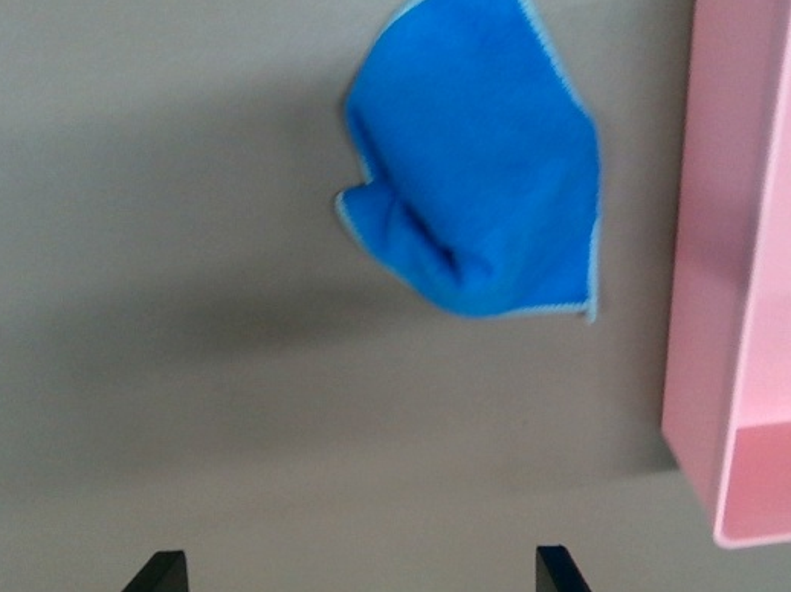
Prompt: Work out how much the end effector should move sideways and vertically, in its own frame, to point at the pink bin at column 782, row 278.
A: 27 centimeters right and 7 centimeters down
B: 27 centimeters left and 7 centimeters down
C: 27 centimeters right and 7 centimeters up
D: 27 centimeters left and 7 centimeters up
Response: C

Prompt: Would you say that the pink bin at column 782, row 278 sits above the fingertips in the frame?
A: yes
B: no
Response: A

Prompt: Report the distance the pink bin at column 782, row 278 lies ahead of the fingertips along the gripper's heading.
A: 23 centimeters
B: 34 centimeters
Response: A

